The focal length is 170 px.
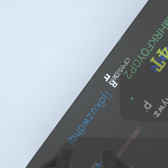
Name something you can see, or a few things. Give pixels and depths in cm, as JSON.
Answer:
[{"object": "box", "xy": [141, 96], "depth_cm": 11.7}]

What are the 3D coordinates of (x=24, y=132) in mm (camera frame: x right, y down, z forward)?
(-54, 44, 152)

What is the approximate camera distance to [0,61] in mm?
149

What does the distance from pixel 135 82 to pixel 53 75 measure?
71 mm

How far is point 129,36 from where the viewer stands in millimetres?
115

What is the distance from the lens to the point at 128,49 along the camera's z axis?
116 mm

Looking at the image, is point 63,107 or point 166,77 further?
point 63,107

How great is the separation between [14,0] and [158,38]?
12.2cm

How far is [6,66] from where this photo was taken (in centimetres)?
14.9

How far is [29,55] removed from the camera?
14.7cm

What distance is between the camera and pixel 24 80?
0.149 meters

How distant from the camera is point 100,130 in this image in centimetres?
12.1

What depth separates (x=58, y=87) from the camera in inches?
5.80

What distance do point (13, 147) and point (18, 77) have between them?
64 millimetres

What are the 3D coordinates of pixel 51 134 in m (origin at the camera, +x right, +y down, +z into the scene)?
(-0.024, 0.037, 0.123)

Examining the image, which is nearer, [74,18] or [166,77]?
[166,77]

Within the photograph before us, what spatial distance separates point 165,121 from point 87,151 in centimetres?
6.2
